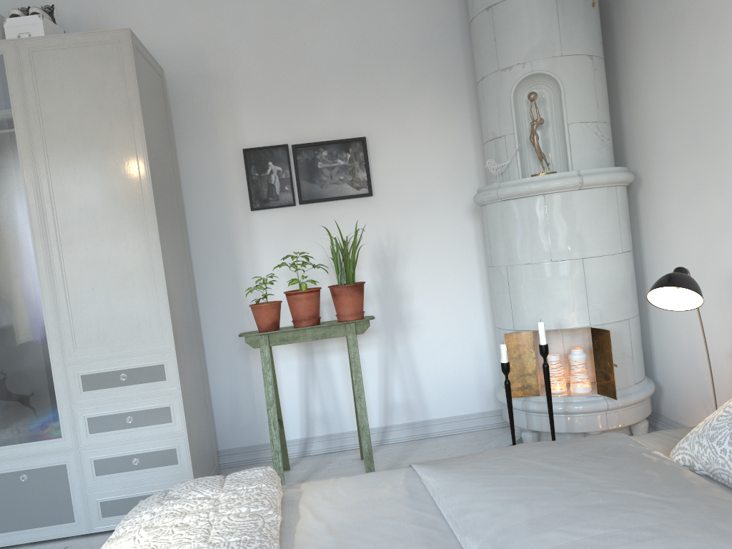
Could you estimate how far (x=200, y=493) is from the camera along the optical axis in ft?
4.79

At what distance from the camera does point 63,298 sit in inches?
108

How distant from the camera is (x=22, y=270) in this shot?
16.2 ft

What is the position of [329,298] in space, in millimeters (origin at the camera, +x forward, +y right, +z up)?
(3588, -204, -70)

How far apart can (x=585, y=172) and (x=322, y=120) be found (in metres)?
1.47

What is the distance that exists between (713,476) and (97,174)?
2.52m

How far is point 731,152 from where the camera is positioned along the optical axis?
246cm

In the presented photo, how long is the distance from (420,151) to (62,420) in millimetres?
2274

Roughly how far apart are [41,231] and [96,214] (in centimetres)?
24

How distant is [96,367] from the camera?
2.77 meters

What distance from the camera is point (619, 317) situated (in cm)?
294

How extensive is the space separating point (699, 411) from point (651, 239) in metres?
0.84

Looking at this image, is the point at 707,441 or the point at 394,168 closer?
the point at 707,441

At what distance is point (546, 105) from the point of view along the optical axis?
9.90 ft

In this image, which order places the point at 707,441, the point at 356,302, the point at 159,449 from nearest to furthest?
the point at 707,441 → the point at 159,449 → the point at 356,302

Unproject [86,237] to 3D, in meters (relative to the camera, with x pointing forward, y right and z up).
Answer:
(2.75, -1.21, 0.21)

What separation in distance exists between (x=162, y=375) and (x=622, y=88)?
264 centimetres

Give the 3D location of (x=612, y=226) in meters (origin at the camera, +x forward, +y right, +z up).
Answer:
(2.93, 1.14, 0.27)

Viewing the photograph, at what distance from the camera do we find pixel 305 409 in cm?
361

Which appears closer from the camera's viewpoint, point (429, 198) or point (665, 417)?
point (665, 417)

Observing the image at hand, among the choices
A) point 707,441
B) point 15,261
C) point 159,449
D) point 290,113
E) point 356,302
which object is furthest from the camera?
point 15,261

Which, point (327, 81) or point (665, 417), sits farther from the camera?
point (327, 81)

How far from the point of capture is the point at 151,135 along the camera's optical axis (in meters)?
2.89
